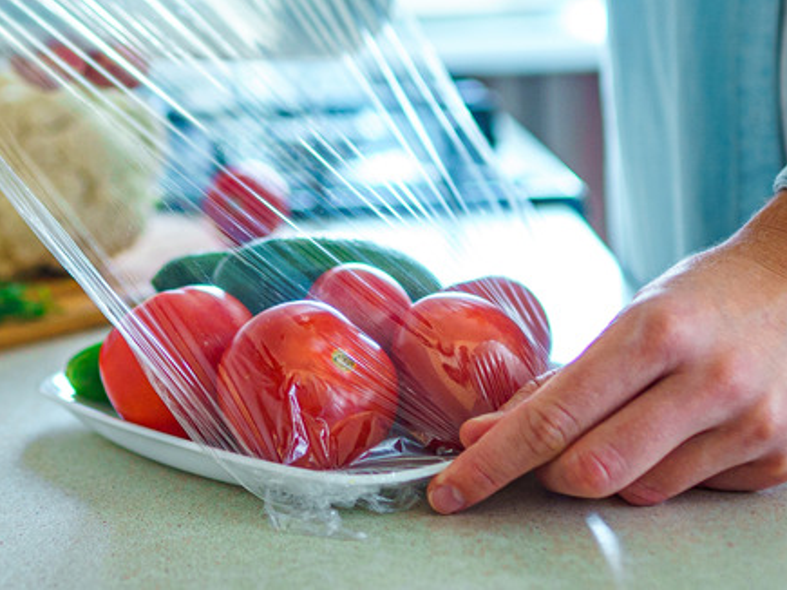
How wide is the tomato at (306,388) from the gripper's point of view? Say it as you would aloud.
seven centimetres

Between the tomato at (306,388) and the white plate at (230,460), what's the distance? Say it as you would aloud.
four centimetres

